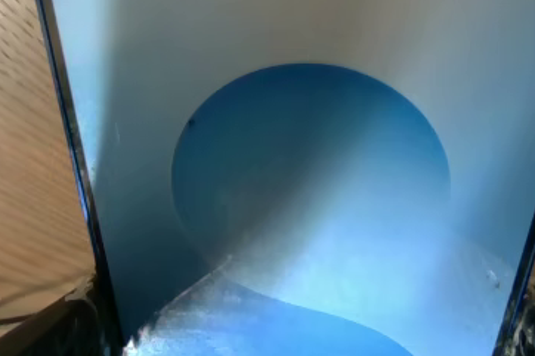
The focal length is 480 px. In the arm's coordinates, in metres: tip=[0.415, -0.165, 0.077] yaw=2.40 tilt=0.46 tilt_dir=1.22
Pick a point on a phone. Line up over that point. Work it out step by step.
Phone: at (324, 31)
Where the gripper would land: (308, 310)
Gap right in the image ≈ 0.006 m
Gap up in the image ≈ 0.053 m
Image right, in the arm's axes = (cos(yaw), sin(yaw)) = (cos(2.40), sin(2.40)) = (-0.737, 0.675)
Image up, in the arm's axes = (-sin(yaw), cos(yaw)) = (-0.675, -0.737)
Move = gap right * image right + gap up * image up = 0.006 * (-0.737, 0.675) + 0.053 * (-0.675, -0.737) = (-0.040, -0.035) m
Target = tip + move = (0.415, -0.165) + (-0.040, -0.035) = (0.375, -0.200) m
Distance to move = sqrt((-0.040)^2 + (-0.035)^2) = 0.053 m
Already lined up (within 0.02 m)? 0.053 >= 0.02, so no
